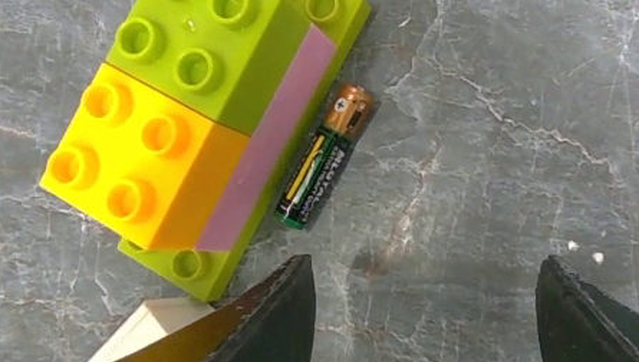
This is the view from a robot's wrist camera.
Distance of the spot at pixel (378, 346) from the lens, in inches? 6.7 in
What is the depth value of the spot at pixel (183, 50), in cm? 14.0 cm
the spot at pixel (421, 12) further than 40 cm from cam no
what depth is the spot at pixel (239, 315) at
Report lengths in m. 0.107 m
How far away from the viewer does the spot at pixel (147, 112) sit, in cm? 14.6 cm
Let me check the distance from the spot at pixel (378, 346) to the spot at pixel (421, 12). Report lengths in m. 0.096 m
